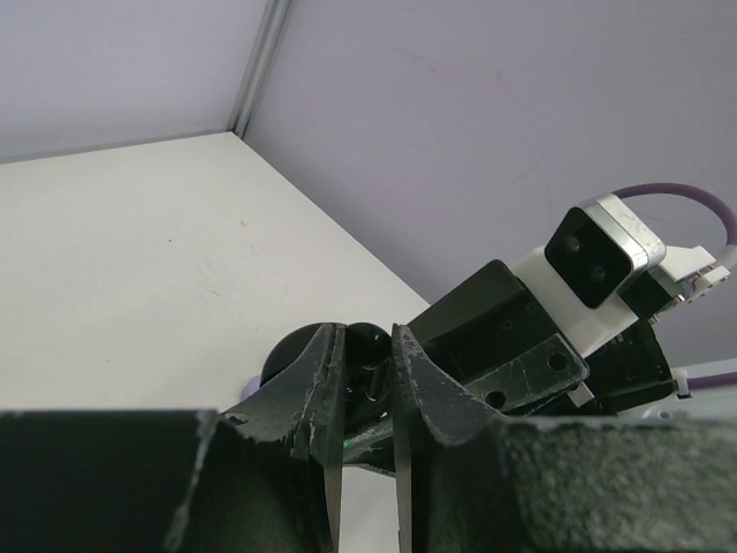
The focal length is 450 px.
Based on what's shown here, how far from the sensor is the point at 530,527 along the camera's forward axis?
31 mm

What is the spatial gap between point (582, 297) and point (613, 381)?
0.276 ft

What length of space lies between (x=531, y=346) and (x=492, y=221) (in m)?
0.508

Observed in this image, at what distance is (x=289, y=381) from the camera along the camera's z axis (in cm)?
9.5

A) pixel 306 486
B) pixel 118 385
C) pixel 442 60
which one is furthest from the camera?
pixel 442 60

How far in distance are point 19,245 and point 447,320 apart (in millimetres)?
484

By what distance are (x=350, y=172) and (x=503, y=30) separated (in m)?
0.320

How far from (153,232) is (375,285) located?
329 mm

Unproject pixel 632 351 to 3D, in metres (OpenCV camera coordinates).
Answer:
(0.155, 0.042, 0.263)

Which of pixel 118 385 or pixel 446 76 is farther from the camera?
pixel 446 76

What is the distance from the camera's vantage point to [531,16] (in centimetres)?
57.8

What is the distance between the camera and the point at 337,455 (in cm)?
12.2

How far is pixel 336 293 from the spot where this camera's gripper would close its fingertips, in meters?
0.514

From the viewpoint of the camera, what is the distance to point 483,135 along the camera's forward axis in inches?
25.92

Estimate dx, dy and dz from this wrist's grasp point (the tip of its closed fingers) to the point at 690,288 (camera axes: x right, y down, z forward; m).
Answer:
(0.147, -0.015, 0.055)

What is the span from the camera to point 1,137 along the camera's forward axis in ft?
1.769

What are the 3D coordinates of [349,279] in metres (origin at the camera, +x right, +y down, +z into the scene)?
(-0.030, -0.002, 0.700)

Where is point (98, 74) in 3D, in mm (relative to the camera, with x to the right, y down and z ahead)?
(-351, -268, 579)

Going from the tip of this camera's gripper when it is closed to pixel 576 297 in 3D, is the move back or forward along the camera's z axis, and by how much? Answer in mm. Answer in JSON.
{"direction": "forward", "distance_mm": 76}

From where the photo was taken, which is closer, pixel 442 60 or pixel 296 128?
pixel 442 60

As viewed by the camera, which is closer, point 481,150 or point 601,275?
point 601,275

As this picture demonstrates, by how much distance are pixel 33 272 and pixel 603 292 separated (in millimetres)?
522

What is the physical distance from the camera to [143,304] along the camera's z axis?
498mm

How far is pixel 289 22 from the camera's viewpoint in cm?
74.8

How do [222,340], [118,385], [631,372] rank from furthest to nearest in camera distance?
[222,340], [118,385], [631,372]

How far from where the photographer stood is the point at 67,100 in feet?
1.874

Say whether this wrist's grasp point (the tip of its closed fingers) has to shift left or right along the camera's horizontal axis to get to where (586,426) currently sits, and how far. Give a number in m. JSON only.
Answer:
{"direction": "right", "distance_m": 0.016}
